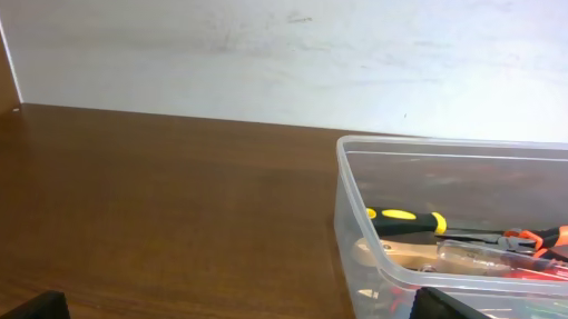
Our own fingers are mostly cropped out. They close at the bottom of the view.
the container at [512, 185] left/right of gripper - right
the container at [512, 185] forward separation from the gripper tips along the approach axis - 27.4 cm
